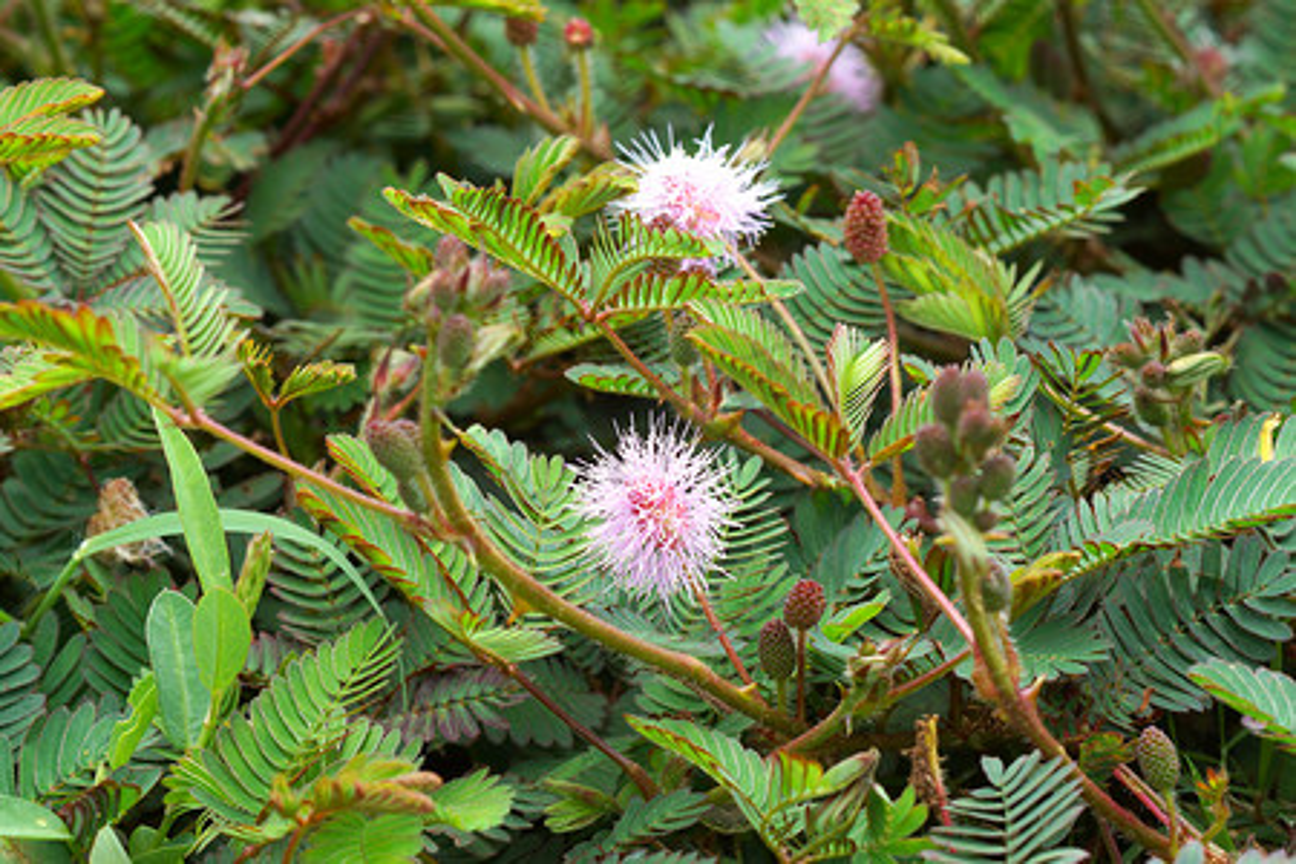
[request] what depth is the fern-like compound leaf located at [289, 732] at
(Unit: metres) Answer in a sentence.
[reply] In camera coordinates, the fern-like compound leaf located at [289, 732] has a depth of 0.233m.
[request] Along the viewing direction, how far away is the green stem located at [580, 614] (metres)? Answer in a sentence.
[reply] The camera's distance to the green stem located at [580, 614] comes out to 0.225m.
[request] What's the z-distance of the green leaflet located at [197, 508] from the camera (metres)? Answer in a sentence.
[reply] The estimated depth of the green leaflet located at [197, 508] from the camera is 0.245m.
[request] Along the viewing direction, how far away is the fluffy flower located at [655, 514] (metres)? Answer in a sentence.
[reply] Seen from the camera, the fluffy flower located at [655, 514] lies at a depth of 0.248m.
